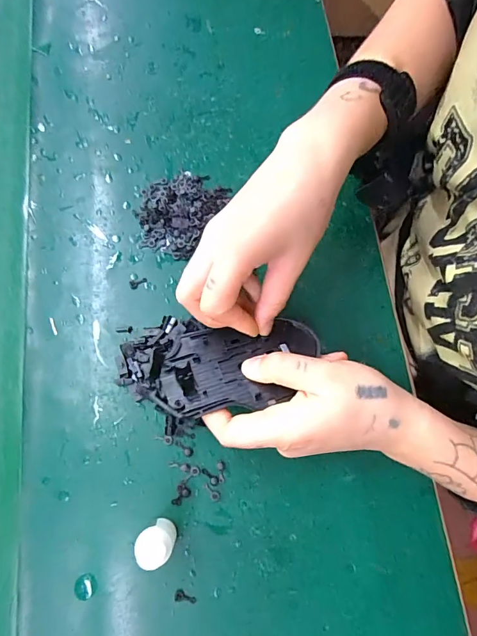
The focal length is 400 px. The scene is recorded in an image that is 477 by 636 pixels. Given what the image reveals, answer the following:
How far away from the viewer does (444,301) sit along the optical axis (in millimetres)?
280

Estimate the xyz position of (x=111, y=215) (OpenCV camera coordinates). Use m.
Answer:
(-0.109, -0.086, 0.345)

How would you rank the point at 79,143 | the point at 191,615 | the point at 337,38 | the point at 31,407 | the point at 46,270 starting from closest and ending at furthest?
the point at 191,615 < the point at 31,407 < the point at 46,270 < the point at 79,143 < the point at 337,38

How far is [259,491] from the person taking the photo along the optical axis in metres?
0.281

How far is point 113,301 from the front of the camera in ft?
1.050

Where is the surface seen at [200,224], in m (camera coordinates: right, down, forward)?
(-0.033, -0.077, 0.339)

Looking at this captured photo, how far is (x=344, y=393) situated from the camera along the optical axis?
0.781ft

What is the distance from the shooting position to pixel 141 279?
32.7 cm

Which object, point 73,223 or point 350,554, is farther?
point 73,223

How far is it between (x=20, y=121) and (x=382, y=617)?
1.641 ft

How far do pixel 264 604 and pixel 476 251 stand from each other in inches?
10.53

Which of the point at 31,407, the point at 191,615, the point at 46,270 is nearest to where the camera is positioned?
the point at 191,615

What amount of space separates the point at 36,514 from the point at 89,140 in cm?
31.1

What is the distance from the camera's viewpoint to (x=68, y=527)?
266 mm

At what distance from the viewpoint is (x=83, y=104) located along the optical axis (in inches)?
15.01

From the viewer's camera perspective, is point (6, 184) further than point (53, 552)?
Yes

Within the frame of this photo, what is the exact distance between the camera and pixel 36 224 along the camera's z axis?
0.337 metres

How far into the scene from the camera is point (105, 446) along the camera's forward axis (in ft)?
0.938

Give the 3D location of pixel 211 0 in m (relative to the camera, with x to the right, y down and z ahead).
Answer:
(-0.028, -0.329, 0.432)

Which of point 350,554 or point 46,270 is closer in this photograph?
point 350,554

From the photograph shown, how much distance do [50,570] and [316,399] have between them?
0.689 feet

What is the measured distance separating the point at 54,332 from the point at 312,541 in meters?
0.248

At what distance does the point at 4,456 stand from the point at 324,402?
231 mm
